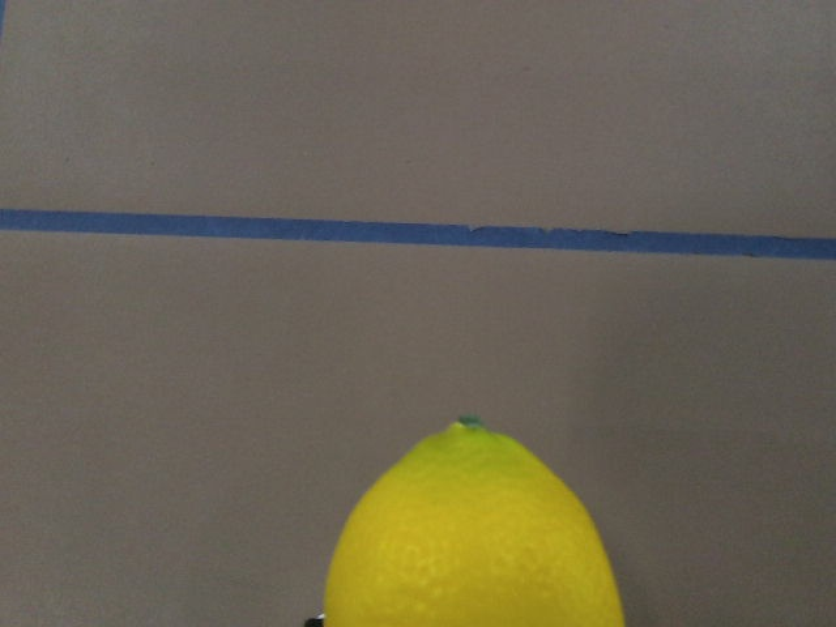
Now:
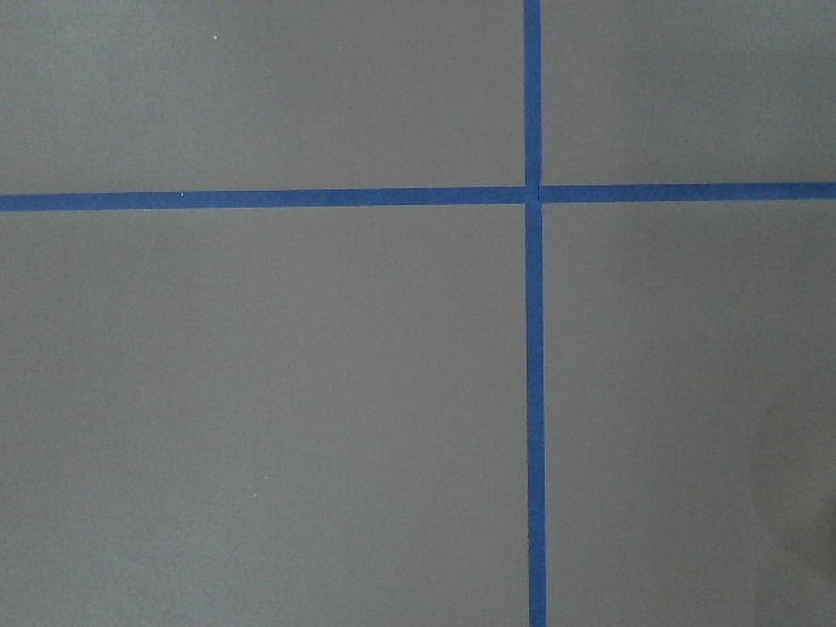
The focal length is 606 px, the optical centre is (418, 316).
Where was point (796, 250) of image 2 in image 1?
[275, 302]
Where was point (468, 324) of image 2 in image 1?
out of view
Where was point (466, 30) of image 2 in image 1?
out of view
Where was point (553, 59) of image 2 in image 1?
[17, 62]
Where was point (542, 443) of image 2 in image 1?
out of view
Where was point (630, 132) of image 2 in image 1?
[92, 149]
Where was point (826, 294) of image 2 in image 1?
[308, 361]
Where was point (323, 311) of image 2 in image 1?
out of view
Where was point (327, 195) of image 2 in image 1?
out of view
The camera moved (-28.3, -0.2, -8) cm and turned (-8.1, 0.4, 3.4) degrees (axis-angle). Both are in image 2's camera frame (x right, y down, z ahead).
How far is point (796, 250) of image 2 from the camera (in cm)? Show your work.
Same point in image 1: (275, 302)
Lens distortion: small
Corrected for the turn = (275, 302) rotated by (8.1, -0.4, -3.4) degrees = (266, 224)
Disparity in x = 266 - 796 = -530 px
Pixels from centre = 266 - 418 = -152 px
Depth = (focal length × move right - pixels from centre × move ahead) / disparity = (606 × (-28.3) - (-152) × (-8)) / (-530) = (-17149.8 - 1216) / (-530) = -18365.8 / (-530) = 34.7 cm
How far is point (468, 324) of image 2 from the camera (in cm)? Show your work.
Same point in image 1: out of view, so can't triangulate
Estimated depth ≈ 35.4 cm
